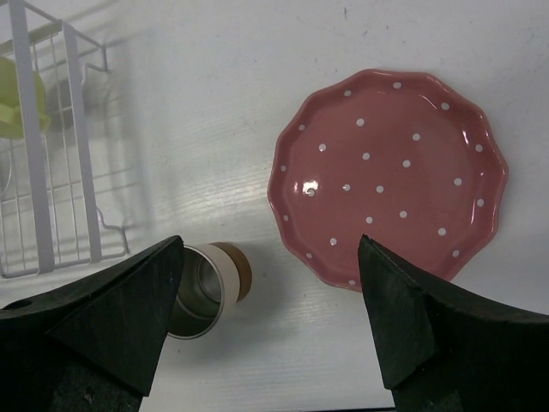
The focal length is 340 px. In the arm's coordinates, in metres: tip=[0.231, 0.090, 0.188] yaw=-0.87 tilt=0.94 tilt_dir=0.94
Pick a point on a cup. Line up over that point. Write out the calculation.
Cup: pixel (202, 301)
Going straight down, the gripper lands at: (333, 228)
Offset right in the image ≈ -0.127 m
Offset up in the image ≈ -0.073 m
Image right, in the arm's axes = (cos(yaw), sin(yaw)) = (cos(-0.87), sin(-0.87)) = (0.645, -0.764)
Image up, in the arm's axes = (-sin(yaw), cos(yaw)) = (0.764, 0.645)
Move = offset right · image right + offset up · image up = -0.127 · (0.645, -0.764) + (-0.073) · (0.764, 0.645) = (-0.138, 0.050) m
Goal = tip + move = (0.231, 0.090) + (-0.138, 0.050) = (0.093, 0.140) m
Distance to move = √((-0.138)² + 0.050²) = 0.147 m
Lined up to begin with (within 0.02 m)? 0.147 ≥ 0.02, so no
